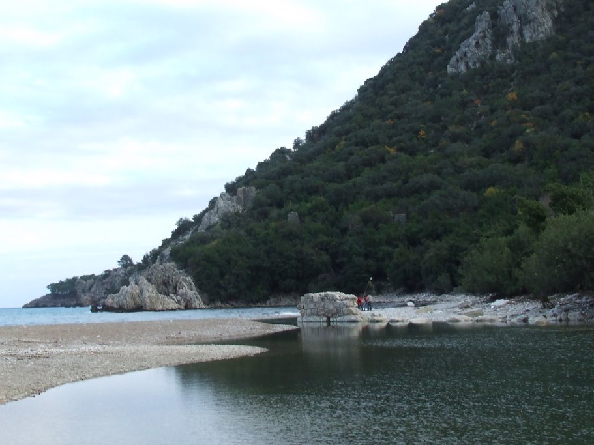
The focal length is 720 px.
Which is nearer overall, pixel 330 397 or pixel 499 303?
pixel 330 397

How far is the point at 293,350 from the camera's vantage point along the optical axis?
32.2m

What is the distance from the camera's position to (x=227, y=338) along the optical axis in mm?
41342

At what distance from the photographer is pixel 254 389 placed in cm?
2165

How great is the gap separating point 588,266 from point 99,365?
2584 cm

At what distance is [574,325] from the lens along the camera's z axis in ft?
122

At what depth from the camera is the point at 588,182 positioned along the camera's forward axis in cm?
6043

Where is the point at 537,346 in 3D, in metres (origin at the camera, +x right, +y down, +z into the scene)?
(9.54, 4.94, 28.58)

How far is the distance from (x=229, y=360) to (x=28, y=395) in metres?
9.49

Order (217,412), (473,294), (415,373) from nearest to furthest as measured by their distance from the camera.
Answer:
(217,412)
(415,373)
(473,294)

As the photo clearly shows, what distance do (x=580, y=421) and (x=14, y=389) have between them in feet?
52.4

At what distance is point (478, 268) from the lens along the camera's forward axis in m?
63.0

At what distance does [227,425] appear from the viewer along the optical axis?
55.9 ft

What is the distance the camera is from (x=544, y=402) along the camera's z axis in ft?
59.1

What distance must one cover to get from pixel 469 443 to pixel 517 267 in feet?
145

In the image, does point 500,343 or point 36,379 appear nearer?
point 36,379

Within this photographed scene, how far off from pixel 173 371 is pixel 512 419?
13.8 meters

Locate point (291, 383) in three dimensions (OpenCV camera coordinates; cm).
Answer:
(-19, 508, 2266)

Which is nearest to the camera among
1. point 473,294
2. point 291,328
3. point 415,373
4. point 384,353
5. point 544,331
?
point 415,373

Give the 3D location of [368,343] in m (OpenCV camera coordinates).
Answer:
(3.39, 5.73, 33.97)

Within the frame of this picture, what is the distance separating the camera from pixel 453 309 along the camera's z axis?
179ft

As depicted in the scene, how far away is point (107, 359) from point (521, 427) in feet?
61.4

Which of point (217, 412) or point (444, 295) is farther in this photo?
point (444, 295)
